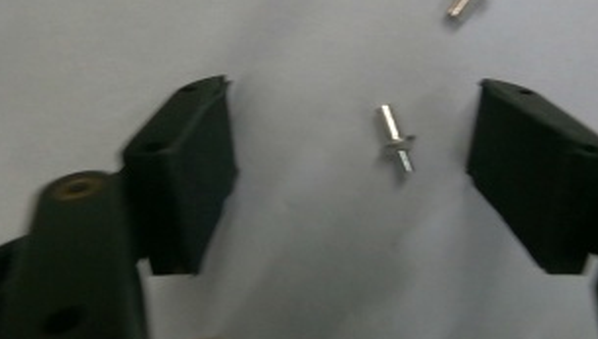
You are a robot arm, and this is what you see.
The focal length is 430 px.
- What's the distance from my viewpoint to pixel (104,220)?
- It's about 6 centimetres away.
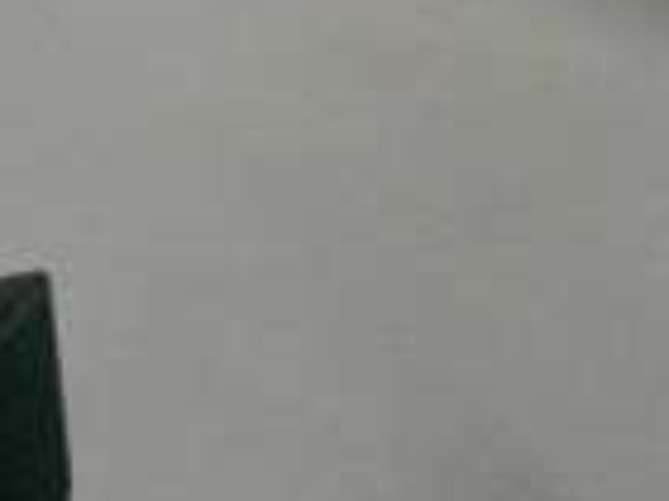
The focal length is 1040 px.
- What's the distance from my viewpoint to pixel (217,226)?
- It's about 17 centimetres away.
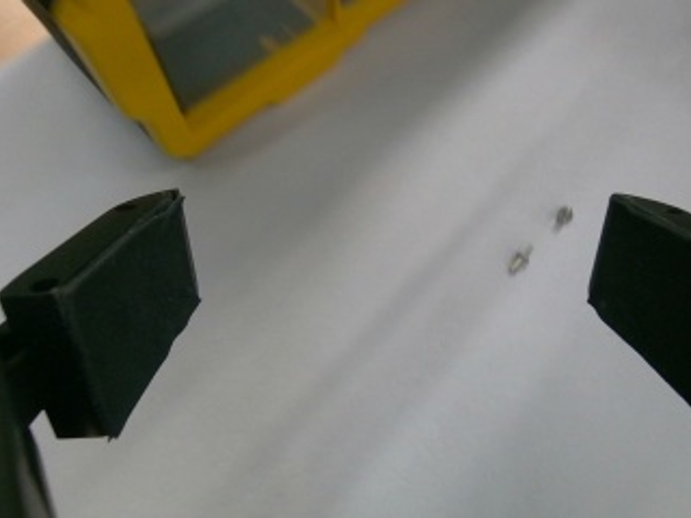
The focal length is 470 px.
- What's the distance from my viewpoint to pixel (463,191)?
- It's about 28 centimetres away.
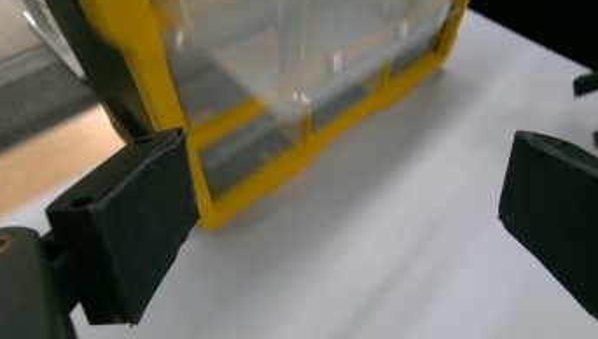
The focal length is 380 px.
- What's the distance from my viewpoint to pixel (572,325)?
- It's about 31 centimetres away.
